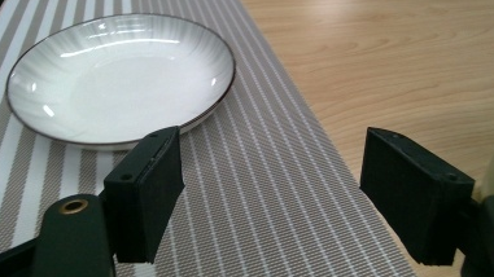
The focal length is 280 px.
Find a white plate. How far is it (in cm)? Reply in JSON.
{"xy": [127, 75], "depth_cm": 26.9}
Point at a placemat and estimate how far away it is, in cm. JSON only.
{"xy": [275, 223], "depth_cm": 18.7}
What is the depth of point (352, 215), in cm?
19.5
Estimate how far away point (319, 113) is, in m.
0.263
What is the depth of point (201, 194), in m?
0.197
